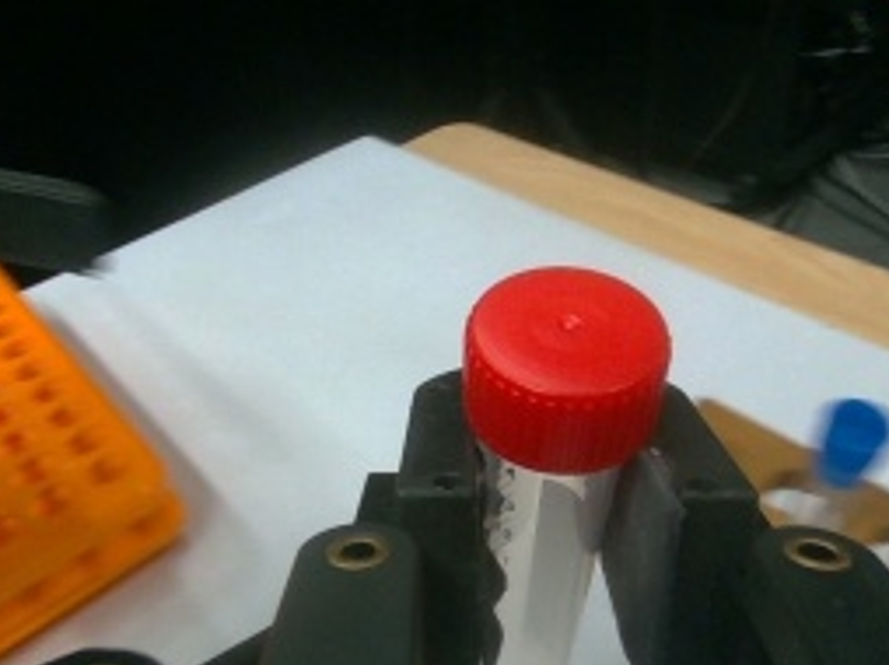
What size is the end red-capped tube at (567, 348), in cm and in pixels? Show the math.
Real span ≈ 2.2 cm
Endpoints: (567, 267), (567, 470)
Apparent span = 470 - 267 = 203 px
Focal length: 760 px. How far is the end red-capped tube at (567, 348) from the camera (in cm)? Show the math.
Distance = focal length * real span / apparent span = 760 * 2.2 / 203 = 8.2 cm
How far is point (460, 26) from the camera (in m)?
1.495
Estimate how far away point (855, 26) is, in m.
1.659
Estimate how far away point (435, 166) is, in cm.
57.1
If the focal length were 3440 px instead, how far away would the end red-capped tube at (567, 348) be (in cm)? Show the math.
Distance = focal length * real span / apparent span = 3440 * 2.2 / 203 = 37.3 cm
